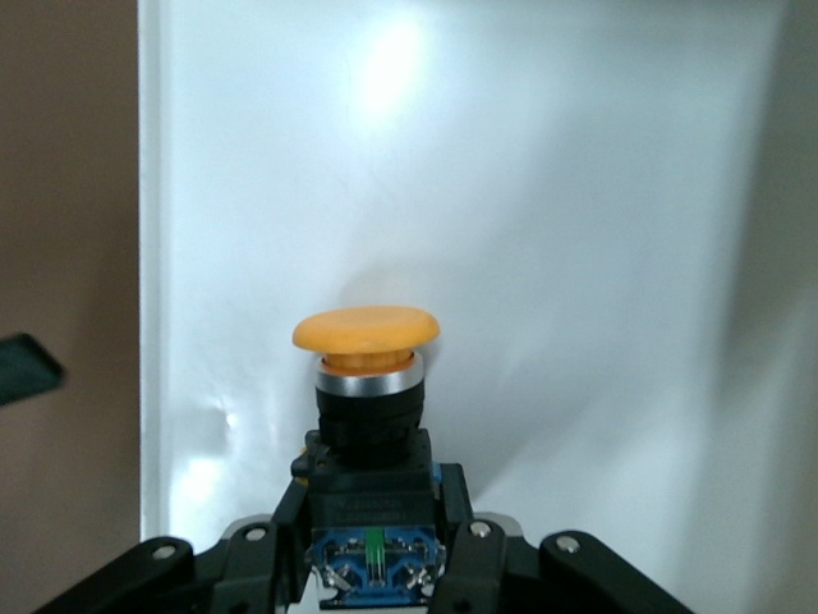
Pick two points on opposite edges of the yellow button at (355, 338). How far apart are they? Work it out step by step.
True size ≈ 3.8 cm
Endpoints: (293, 338), (433, 338)
Size in the image = 433 - 293 = 140 px
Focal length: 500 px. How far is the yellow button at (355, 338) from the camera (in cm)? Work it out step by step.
Distance = focal length · true size / size in the image = 500 · 3.8 / 140 = 13.6 cm
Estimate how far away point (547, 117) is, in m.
0.18
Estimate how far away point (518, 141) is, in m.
0.18
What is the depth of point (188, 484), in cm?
20.3
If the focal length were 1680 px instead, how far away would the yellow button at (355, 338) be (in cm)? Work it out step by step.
Distance = focal length · true size / size in the image = 1680 · 3.8 / 140 = 45.6 cm
